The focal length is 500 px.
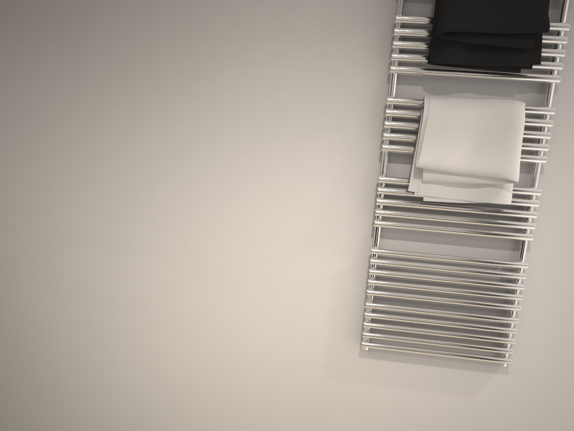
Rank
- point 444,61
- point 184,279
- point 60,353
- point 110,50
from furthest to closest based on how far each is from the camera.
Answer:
point 60,353 → point 184,279 → point 110,50 → point 444,61

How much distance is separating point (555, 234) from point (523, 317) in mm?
287

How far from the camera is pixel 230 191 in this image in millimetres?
1614

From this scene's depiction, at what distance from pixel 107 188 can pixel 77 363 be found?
675 mm

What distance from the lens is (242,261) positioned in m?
1.66

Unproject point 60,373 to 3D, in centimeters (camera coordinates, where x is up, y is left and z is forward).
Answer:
(-64, 83, 183)

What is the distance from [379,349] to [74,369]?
3.64ft

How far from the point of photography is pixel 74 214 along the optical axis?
5.57 ft

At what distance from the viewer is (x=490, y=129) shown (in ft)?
4.57

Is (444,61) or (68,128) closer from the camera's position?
(444,61)

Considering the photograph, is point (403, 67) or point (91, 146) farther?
point (91, 146)

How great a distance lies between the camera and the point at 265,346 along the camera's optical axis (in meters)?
1.71

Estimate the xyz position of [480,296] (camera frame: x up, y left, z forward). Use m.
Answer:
(-0.30, -0.60, 1.54)

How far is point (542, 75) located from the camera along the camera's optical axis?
1392 mm

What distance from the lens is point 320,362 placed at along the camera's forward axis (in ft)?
5.57

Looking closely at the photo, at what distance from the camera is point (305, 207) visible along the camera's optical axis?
5.24 feet

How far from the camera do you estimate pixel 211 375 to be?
176cm

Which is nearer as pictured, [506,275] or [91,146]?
[506,275]

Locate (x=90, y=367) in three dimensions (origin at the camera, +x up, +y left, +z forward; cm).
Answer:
(-61, 72, 181)

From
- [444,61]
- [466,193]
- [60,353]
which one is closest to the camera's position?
[444,61]

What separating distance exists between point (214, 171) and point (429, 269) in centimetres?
74

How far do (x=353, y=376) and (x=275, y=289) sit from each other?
0.40 meters

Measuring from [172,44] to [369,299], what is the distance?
1.02 m
